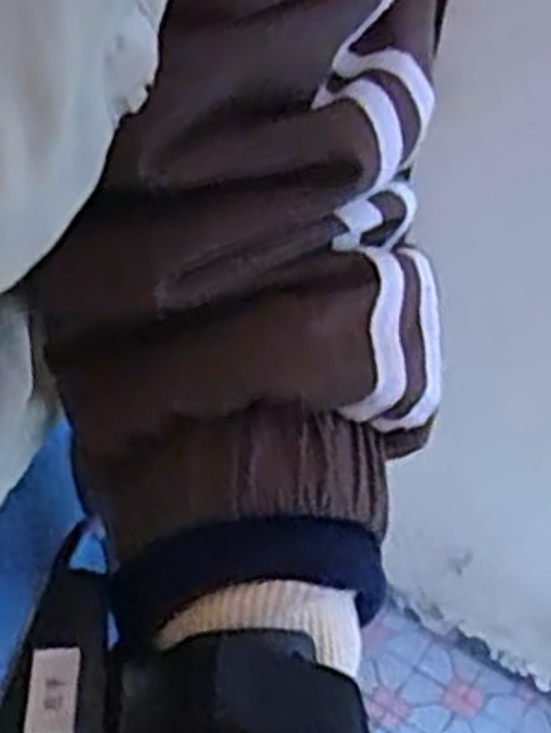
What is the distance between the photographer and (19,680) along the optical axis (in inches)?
11.42

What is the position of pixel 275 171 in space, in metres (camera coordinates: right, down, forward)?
(0.000, -0.052, 0.293)

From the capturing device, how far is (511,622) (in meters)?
1.217

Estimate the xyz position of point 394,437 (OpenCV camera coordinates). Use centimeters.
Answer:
(3.5, 2.0, 32.6)

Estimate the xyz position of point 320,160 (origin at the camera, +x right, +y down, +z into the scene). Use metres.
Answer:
(0.012, -0.054, 0.287)

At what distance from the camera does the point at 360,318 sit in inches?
11.86

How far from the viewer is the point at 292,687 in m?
0.280

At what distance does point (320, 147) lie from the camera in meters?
0.288

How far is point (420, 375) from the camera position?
0.311 m

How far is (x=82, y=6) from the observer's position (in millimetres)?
196

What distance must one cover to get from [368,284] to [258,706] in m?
0.112

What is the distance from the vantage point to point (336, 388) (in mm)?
299

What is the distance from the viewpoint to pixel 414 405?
313mm

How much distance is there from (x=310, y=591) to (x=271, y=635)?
0.015 meters
